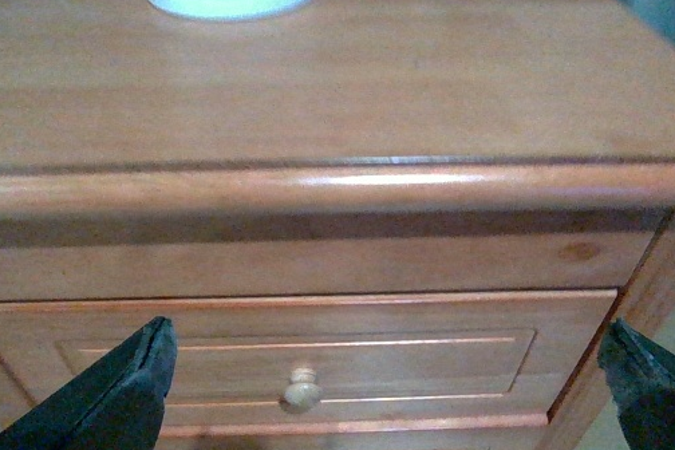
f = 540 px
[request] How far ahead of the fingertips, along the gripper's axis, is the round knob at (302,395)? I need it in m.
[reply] 0.17 metres
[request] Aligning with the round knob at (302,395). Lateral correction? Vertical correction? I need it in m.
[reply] left by 0.03 metres, then down by 0.20 metres
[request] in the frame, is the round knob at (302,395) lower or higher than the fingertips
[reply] lower
